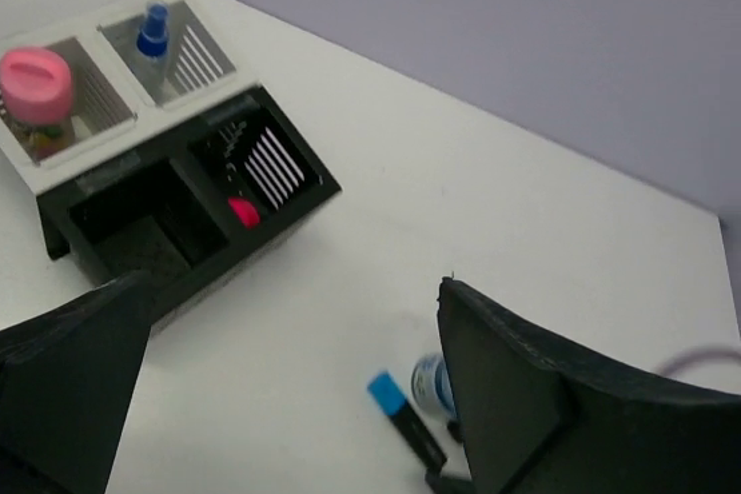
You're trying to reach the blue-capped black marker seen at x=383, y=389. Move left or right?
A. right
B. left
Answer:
A
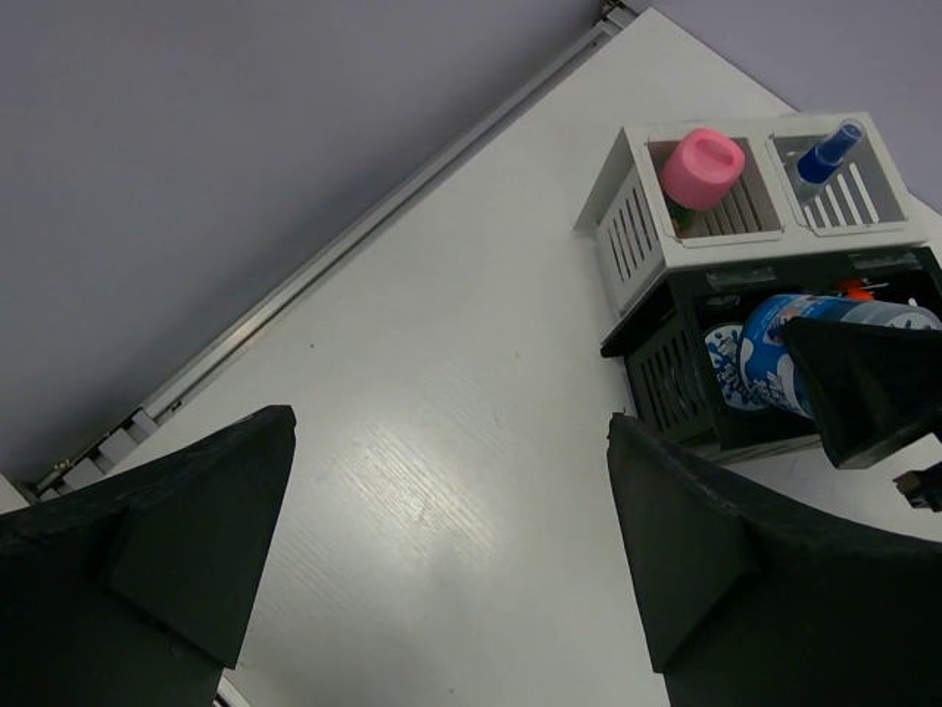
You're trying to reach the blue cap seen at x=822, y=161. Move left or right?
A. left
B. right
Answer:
B
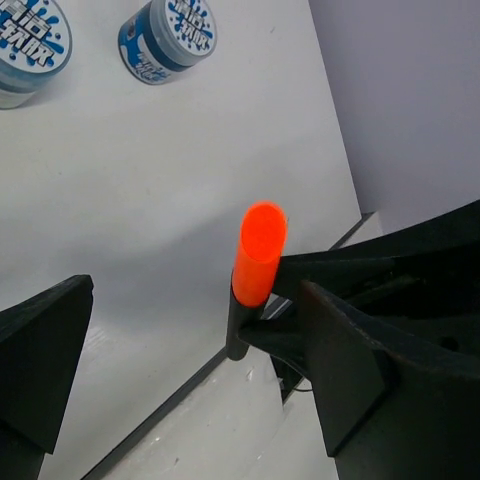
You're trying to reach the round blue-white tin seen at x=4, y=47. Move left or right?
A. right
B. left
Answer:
B
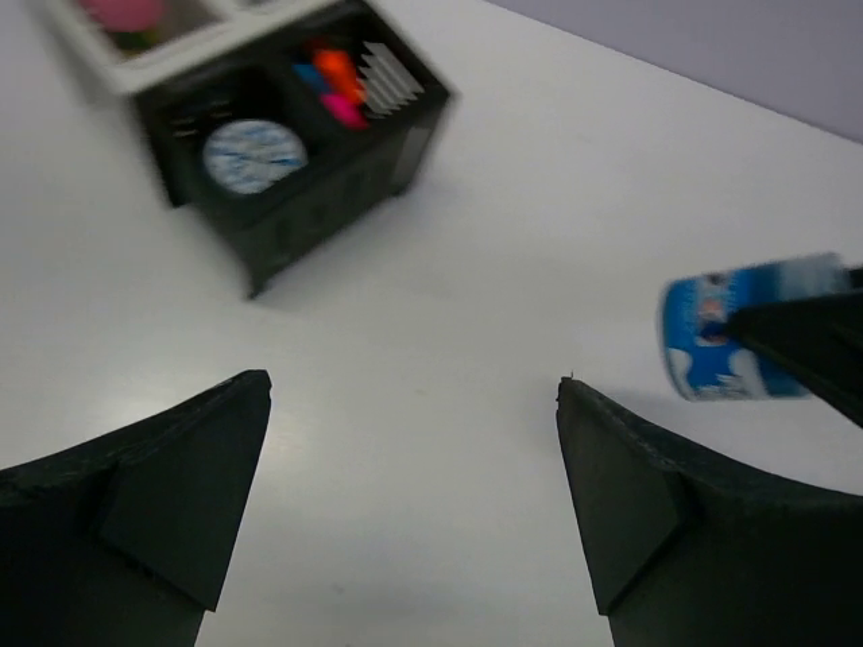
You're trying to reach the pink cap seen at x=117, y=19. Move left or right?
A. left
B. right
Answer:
A
